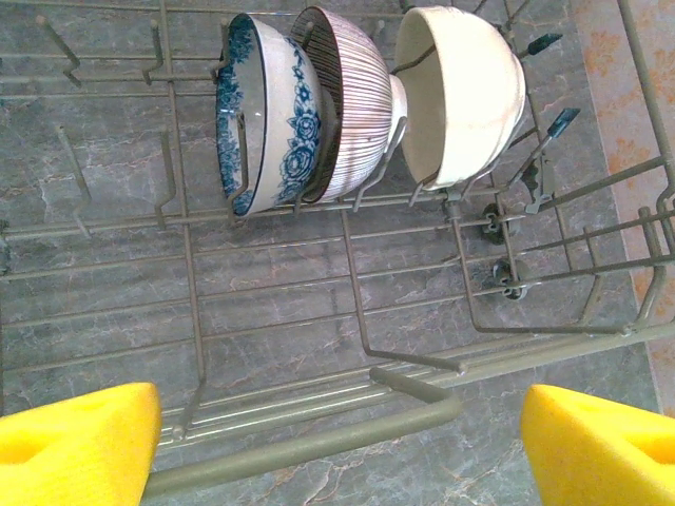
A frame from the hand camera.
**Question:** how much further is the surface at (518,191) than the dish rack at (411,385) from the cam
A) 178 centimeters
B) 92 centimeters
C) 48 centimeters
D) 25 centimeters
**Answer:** D

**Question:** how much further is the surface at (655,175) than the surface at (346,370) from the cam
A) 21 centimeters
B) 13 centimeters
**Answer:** B

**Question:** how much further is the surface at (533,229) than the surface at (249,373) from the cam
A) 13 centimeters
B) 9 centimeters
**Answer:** B

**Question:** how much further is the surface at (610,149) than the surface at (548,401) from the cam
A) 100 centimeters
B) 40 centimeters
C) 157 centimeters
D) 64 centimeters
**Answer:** B

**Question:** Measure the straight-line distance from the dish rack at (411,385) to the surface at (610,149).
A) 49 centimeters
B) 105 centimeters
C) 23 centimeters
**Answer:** A

